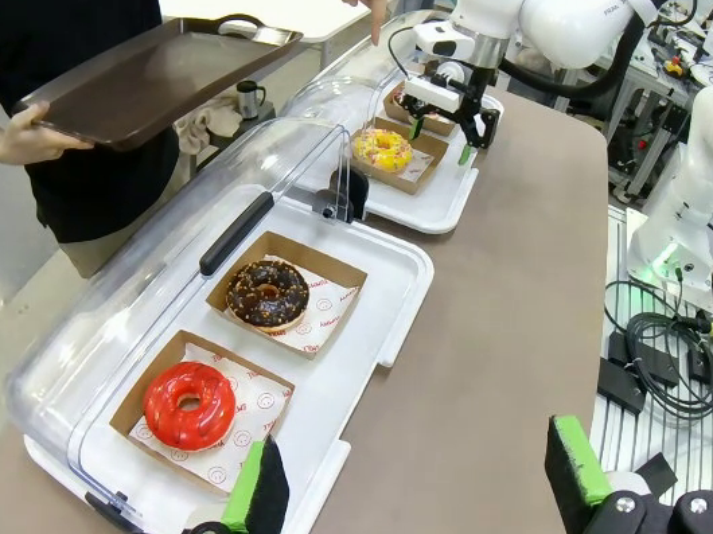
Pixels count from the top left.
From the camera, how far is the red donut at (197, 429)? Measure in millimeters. 421 millimeters
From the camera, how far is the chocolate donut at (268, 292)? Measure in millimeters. 536 millimeters
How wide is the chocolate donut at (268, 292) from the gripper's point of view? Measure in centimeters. 9 centimeters
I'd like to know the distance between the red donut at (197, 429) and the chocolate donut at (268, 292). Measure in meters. 0.18 meters
